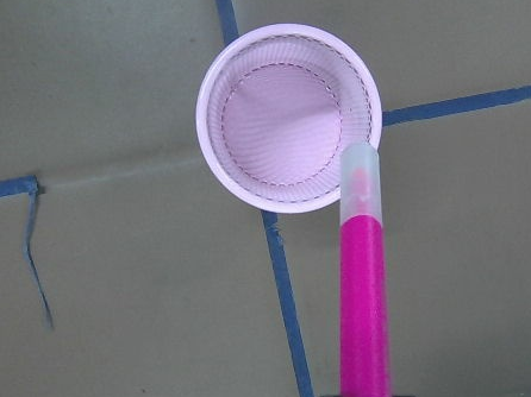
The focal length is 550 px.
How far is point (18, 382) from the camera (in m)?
0.37
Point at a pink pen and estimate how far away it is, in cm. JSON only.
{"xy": [364, 350], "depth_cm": 16.2}
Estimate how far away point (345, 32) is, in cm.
35.9
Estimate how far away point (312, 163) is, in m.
0.37
